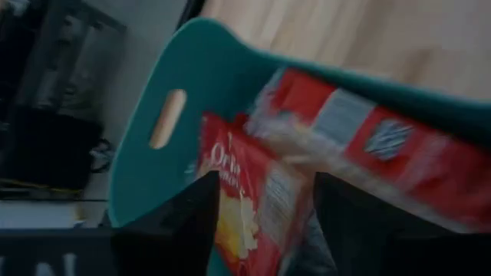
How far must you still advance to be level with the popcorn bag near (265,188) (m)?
around 0.038 meters
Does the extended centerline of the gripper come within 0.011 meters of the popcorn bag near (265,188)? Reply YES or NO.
NO
